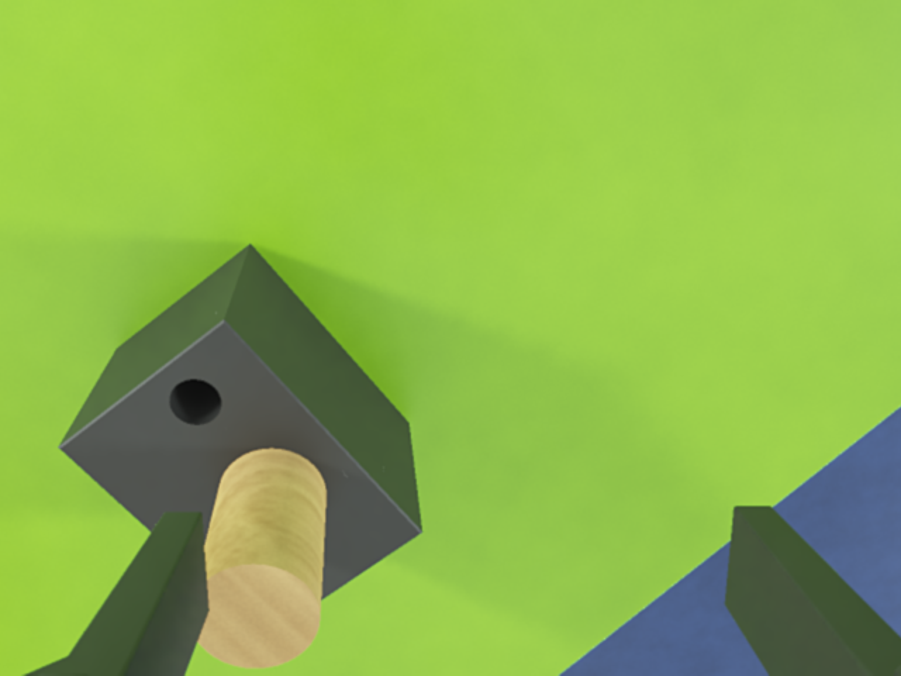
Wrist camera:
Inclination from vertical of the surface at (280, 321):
0°
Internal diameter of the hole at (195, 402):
1.3 centimeters
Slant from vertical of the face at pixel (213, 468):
90°
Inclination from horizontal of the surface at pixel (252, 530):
90°
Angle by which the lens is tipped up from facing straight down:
24°
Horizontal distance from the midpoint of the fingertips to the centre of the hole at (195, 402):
5.8 centimeters
